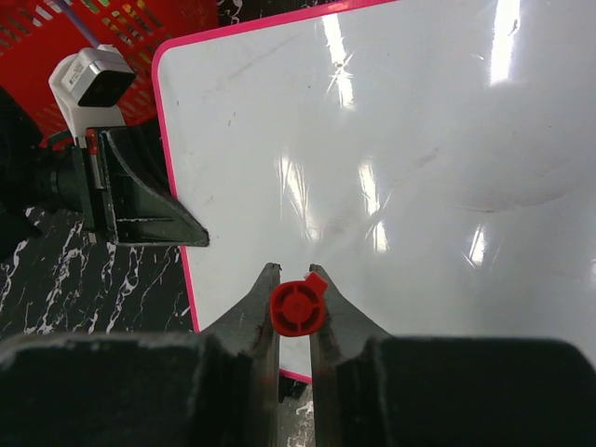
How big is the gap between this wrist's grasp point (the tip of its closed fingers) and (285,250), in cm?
14.3

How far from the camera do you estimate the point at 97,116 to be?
1.003ft

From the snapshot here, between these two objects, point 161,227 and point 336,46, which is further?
point 161,227

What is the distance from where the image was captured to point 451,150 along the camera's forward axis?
0.698ft

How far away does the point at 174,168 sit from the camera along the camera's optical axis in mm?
310

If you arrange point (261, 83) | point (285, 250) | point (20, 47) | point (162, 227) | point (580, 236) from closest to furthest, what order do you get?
point (580, 236)
point (261, 83)
point (285, 250)
point (162, 227)
point (20, 47)

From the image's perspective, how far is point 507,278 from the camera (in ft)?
0.70

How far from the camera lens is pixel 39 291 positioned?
0.54m

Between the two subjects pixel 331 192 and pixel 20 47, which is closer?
pixel 331 192

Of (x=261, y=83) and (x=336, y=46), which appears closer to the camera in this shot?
(x=336, y=46)

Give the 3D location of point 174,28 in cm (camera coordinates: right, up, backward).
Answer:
(-14.9, 23.4, -42.4)

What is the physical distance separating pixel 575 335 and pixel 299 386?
0.725 ft

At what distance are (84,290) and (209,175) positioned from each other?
324mm

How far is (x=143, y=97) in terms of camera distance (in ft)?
1.67

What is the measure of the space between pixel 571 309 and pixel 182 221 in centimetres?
27.6

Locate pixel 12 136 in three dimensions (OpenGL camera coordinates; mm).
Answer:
(-240, 75, -299)

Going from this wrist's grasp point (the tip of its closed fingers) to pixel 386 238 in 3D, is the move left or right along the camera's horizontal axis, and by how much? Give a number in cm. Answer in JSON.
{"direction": "right", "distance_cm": 5.9}

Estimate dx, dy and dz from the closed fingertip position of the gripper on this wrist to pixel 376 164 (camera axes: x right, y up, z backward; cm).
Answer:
(5.1, 6.0, -8.8)

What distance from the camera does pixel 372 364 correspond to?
3.8 centimetres

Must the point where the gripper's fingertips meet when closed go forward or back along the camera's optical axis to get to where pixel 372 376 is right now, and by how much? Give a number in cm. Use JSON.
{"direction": "back", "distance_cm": 11.1}

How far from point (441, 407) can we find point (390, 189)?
215 millimetres

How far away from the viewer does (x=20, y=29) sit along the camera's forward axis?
0.38 metres

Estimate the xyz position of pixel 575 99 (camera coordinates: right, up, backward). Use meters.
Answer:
(0.132, 0.062, -0.174)

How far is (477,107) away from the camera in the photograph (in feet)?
0.66

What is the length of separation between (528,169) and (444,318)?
106 millimetres

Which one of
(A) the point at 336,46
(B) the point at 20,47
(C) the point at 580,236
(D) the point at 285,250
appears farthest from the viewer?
(B) the point at 20,47

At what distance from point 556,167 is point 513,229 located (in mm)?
39
